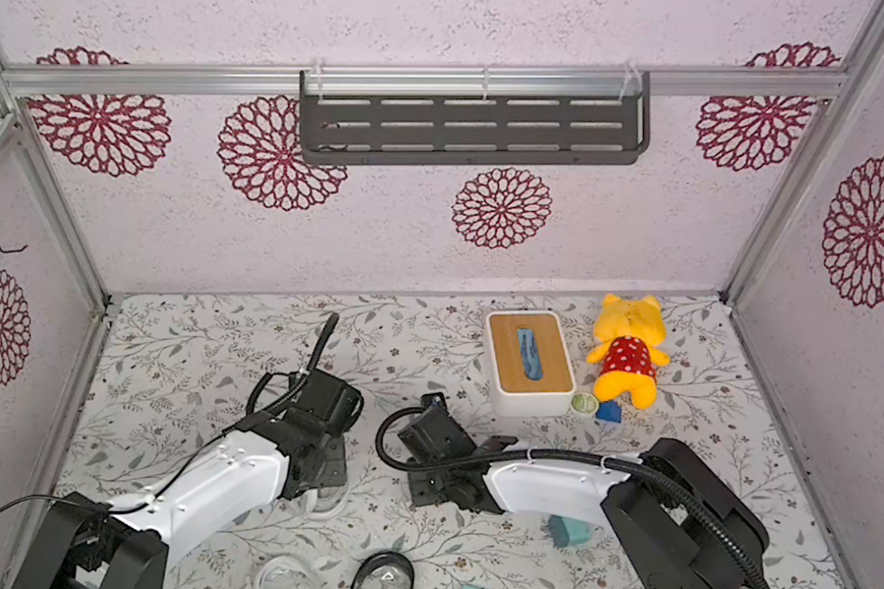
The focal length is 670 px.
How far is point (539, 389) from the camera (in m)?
1.047
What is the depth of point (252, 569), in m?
0.908
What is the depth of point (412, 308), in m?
1.230
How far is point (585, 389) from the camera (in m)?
1.102
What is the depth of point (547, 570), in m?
0.912
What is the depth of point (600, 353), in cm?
110.3
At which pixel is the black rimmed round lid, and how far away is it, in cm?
(382, 588), 89.3 cm
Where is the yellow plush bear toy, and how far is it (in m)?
(628, 355), 1.064 m
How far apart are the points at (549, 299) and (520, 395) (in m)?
0.277
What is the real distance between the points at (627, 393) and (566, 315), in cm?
20.2
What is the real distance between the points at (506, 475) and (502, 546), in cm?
29.0
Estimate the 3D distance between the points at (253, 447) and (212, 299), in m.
0.677
